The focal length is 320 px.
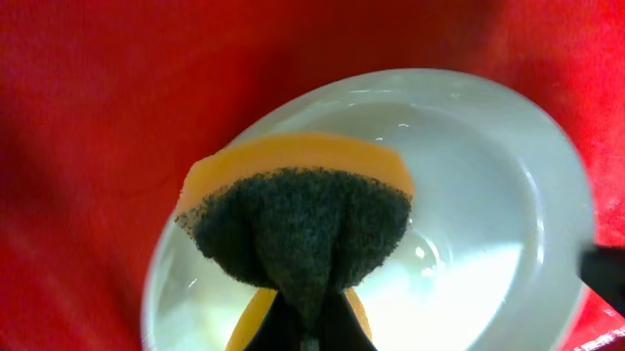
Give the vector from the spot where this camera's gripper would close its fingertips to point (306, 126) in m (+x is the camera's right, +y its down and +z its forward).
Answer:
(-0.002, -0.052, 0.024)

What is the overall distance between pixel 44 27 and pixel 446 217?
16.2 centimetres

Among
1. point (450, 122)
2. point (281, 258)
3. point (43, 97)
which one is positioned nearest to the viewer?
point (281, 258)

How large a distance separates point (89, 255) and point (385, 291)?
0.123m

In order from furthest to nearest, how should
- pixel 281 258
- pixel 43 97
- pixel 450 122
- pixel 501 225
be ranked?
1. pixel 501 225
2. pixel 450 122
3. pixel 43 97
4. pixel 281 258

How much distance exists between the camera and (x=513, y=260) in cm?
15.5

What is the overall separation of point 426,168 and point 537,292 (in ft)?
0.320

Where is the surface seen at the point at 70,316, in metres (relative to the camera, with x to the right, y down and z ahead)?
(-0.095, 0.055, 0.123)

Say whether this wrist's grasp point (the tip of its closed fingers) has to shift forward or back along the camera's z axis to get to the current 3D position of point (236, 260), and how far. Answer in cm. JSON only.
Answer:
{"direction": "back", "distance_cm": 1.9}

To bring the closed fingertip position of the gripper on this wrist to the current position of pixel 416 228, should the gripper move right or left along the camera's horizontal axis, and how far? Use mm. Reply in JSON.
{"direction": "right", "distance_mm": 46}

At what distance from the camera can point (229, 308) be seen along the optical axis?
0.134 metres

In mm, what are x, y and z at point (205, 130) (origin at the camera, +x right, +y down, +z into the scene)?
(-39, -17, 114)

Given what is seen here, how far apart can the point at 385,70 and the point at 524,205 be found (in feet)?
0.308

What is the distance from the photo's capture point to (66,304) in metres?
0.122

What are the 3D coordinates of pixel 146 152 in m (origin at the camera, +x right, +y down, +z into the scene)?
(-0.059, -0.008, 0.112)

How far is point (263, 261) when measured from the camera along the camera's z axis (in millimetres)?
75

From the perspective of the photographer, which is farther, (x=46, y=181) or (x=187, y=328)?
(x=187, y=328)

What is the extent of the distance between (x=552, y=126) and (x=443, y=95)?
0.185ft

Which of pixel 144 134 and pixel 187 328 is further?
pixel 187 328

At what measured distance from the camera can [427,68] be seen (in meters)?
0.118

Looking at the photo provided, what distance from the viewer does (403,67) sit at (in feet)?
0.396

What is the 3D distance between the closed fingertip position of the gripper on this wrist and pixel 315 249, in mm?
28

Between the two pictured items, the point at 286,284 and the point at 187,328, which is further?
the point at 187,328

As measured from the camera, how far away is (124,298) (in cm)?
12.6

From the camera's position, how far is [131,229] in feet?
0.390

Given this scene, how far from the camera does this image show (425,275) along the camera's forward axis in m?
0.149

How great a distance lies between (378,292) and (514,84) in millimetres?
108
